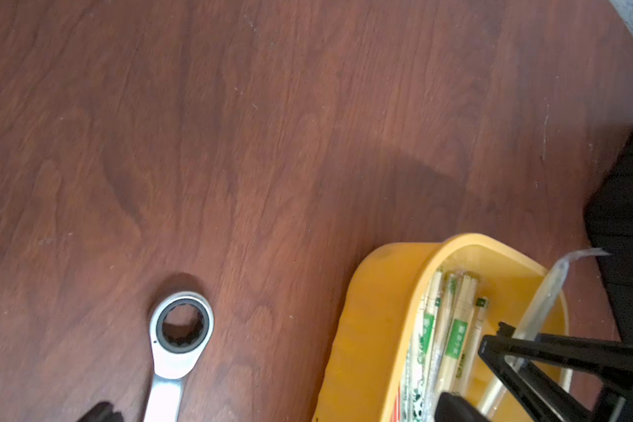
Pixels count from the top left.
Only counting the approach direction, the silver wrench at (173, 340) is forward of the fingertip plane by 6.2 cm.
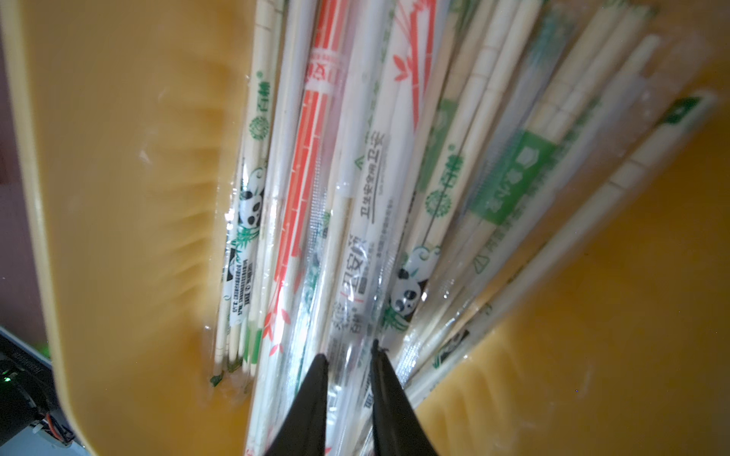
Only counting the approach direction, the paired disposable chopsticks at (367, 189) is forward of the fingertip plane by 1.0 cm.
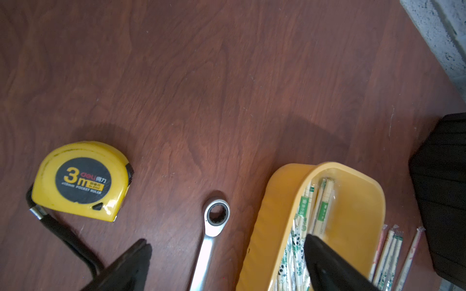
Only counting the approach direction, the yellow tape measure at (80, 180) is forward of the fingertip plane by 3.7 cm.
